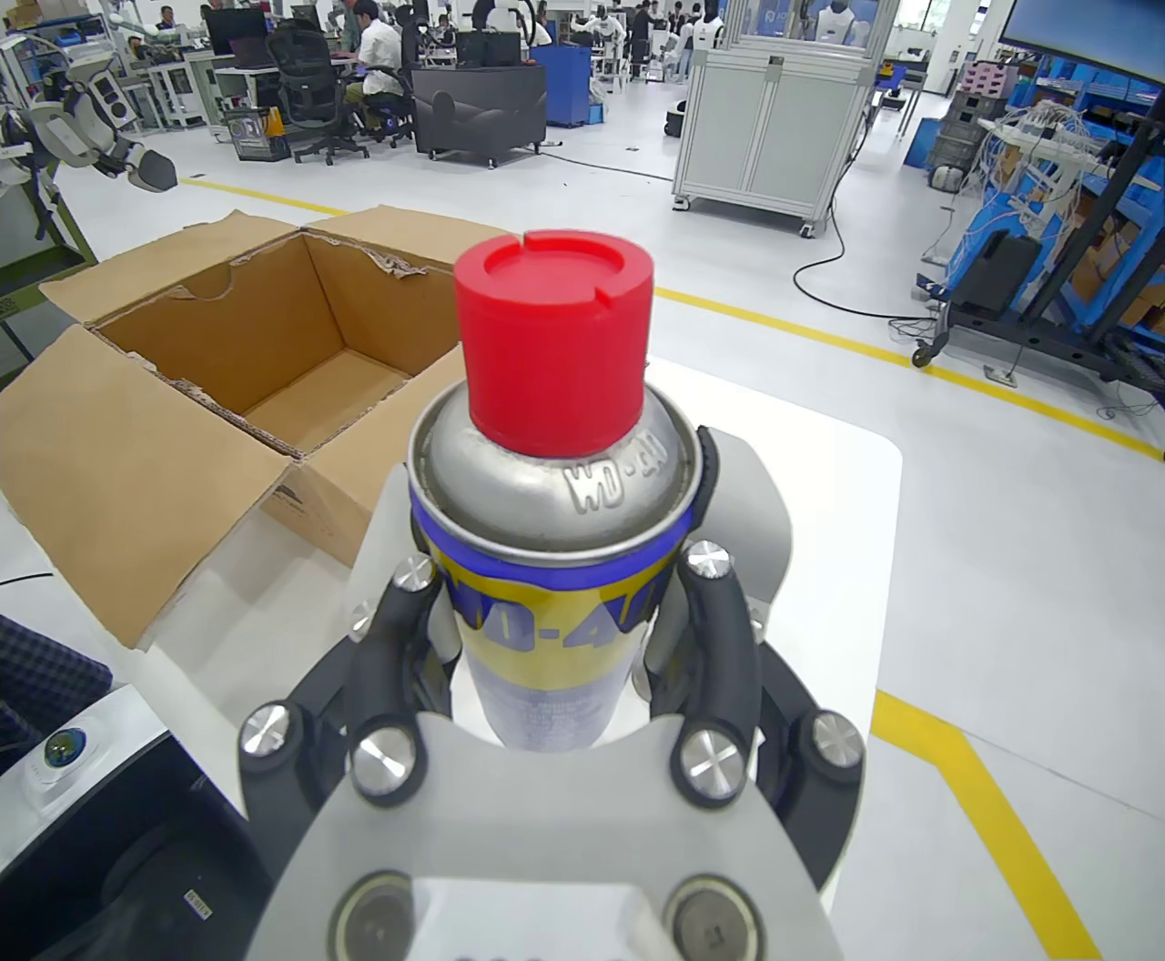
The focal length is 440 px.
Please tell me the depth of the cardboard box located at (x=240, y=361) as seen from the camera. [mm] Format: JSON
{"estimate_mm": 467}
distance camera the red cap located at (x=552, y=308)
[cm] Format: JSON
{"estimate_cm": 6.1}
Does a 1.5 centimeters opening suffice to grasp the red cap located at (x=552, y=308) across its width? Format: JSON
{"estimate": false}
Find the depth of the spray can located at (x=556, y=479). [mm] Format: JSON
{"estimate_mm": 76}
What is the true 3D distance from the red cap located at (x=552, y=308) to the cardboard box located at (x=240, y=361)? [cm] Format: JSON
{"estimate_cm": 54.5}
